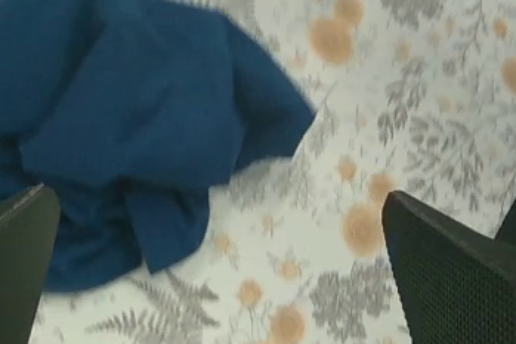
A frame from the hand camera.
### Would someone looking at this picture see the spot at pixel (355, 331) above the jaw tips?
No.

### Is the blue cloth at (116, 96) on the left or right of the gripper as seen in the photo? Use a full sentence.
With the gripper as reference, the blue cloth sits to the left.

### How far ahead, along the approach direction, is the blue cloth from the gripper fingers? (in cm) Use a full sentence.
The gripper's remaining advance to be level with the blue cloth is 14.9 cm.

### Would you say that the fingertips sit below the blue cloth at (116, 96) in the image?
Yes.

